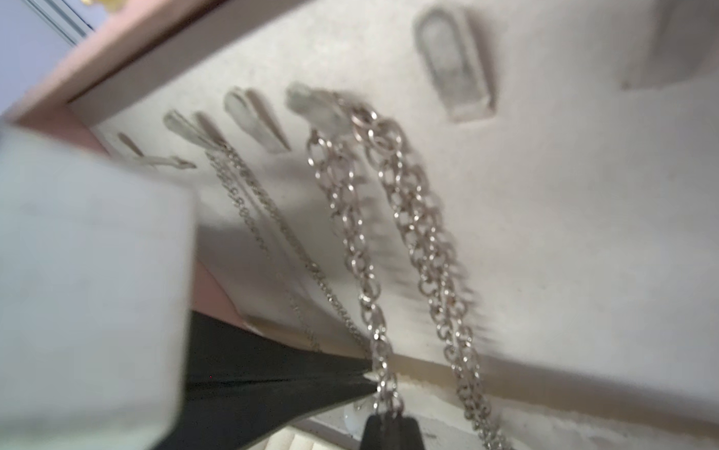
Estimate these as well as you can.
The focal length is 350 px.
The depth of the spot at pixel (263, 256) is 0.142 m.
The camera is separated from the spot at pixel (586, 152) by 0.059 m.
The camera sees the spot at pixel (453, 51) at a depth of 0.057 m.
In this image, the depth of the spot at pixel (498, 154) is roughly 0.068 m.
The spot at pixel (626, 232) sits 0.066 m from the camera.
